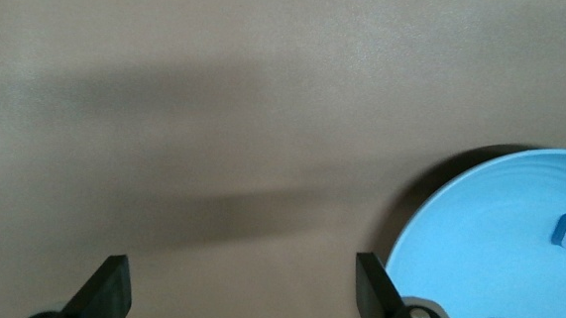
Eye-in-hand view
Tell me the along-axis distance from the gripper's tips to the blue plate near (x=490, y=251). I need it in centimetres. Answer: 8.2
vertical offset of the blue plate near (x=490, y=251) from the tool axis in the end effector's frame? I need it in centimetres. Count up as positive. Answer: -3.7
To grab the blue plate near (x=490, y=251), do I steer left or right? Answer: right
